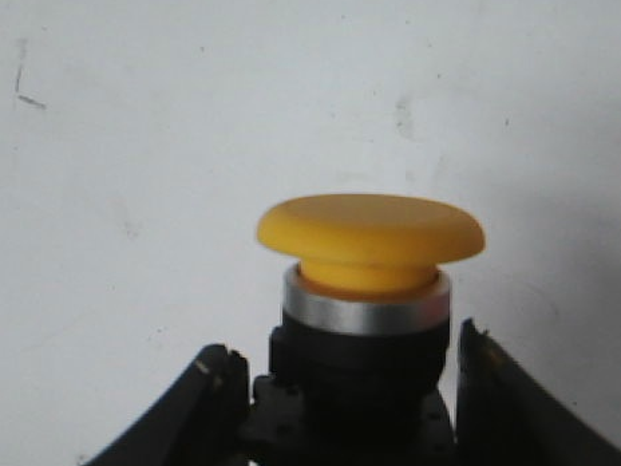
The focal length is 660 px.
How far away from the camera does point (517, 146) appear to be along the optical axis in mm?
227

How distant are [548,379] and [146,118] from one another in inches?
7.59

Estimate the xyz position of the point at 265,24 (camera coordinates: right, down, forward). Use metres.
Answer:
(-0.018, -0.082, 0.260)

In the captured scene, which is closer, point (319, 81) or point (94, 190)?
point (319, 81)

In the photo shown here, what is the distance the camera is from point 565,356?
0.229m

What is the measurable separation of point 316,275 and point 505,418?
0.033 m

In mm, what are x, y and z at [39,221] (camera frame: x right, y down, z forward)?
(-128, -6, 318)

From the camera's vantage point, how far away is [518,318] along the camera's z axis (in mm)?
233

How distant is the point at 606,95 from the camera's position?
0.213 meters

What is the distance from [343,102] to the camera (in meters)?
0.251

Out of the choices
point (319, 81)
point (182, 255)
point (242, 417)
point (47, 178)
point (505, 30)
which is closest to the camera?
point (242, 417)

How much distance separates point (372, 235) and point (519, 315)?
6.15 inches

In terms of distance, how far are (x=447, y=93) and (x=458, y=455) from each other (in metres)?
0.169

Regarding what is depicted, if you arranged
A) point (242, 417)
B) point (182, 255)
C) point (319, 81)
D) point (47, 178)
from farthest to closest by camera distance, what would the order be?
point (47, 178) > point (182, 255) > point (319, 81) > point (242, 417)

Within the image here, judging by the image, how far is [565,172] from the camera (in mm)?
221

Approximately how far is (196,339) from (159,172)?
0.074 meters

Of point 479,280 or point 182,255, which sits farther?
point 182,255

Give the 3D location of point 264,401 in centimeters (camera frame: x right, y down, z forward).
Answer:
(-0.7, 2.4, 9.7)

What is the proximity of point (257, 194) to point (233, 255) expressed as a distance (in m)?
0.028

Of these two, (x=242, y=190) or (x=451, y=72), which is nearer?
(x=451, y=72)

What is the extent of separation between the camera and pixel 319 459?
9.6cm

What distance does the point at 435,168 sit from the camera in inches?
9.42

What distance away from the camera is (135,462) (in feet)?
0.254
